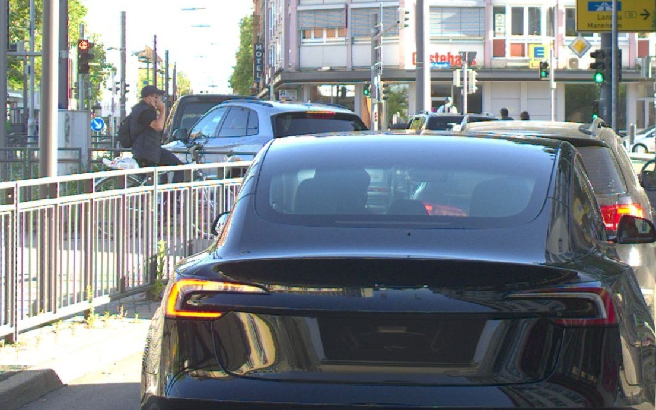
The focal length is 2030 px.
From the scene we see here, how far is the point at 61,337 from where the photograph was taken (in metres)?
12.4

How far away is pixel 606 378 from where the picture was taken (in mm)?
6695

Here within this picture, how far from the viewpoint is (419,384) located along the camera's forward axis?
21.6ft

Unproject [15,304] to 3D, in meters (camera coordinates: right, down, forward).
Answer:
(-1.76, 0.55, 11.51)

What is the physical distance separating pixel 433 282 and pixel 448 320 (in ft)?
0.42

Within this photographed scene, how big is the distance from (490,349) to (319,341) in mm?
632

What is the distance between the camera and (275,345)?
6706 millimetres

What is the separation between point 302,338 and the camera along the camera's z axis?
21.9ft

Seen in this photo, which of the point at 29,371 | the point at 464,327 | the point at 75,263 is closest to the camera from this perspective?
the point at 464,327

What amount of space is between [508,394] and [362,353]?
491mm

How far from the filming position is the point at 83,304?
1269 cm

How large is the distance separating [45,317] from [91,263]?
0.69 meters

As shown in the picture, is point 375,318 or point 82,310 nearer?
point 375,318

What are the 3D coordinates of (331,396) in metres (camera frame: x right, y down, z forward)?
(0.01, 0.62, 6.66)

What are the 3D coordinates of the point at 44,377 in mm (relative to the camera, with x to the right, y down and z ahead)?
(-1496, 900, 10735)

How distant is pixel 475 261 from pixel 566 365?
18.1 inches

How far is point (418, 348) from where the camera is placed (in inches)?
261

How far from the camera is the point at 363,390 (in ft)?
21.8

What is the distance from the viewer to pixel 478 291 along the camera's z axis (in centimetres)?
665

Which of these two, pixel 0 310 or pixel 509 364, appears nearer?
pixel 509 364

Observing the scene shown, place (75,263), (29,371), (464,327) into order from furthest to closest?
(75,263) > (29,371) > (464,327)

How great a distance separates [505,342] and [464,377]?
0.26 m
